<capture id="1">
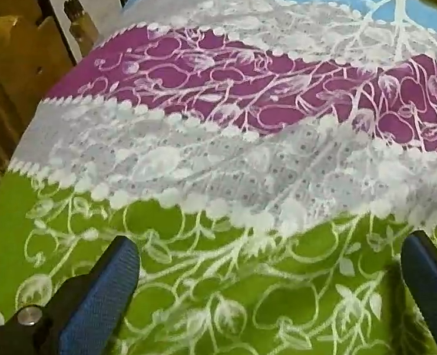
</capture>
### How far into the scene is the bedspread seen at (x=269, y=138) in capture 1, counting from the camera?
14.4 cm

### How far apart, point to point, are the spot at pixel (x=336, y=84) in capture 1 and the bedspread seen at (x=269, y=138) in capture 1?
5.1 cm

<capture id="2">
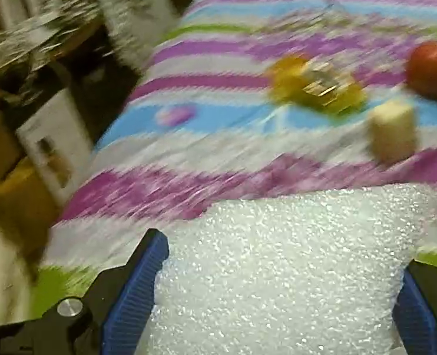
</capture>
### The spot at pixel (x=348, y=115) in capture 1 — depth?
14.5 cm

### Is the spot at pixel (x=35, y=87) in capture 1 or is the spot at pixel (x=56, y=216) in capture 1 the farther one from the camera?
the spot at pixel (x=35, y=87) in capture 1

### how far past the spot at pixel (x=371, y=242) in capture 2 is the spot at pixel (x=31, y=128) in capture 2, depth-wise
86.6 cm

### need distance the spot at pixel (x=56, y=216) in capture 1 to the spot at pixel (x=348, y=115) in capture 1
12.7 cm

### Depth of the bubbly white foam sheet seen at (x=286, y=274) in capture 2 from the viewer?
9.4 cm

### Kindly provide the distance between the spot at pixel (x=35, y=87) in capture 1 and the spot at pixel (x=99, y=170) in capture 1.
11.1 cm

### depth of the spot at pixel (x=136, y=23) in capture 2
139.1 cm

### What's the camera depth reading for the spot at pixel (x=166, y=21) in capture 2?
179.4 cm

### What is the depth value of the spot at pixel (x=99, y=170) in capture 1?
14.3 cm

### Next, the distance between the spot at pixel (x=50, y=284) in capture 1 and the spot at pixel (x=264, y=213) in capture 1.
8.1 cm

